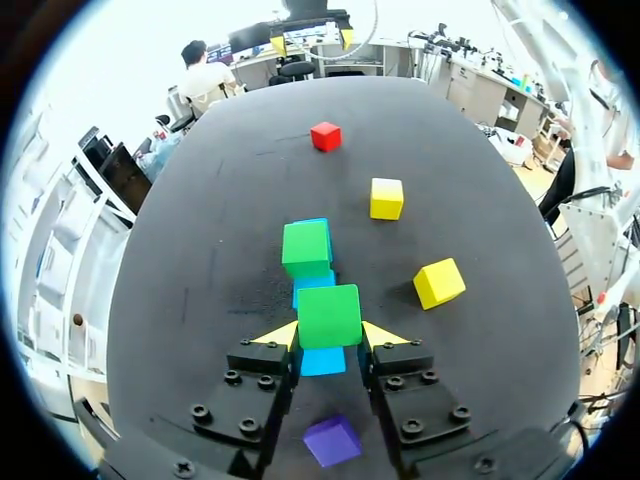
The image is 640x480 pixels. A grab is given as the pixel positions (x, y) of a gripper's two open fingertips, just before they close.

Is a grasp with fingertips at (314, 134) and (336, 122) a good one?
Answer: No

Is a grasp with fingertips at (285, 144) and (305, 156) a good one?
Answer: No

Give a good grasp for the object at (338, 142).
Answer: [[306, 150], [343, 133]]

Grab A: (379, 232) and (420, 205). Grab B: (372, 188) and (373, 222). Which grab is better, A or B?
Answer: B

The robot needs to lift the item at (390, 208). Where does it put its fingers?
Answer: [[359, 203], [408, 207]]

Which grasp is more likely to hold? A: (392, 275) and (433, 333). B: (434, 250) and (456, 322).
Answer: B

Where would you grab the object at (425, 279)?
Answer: [[415, 256], [453, 320]]

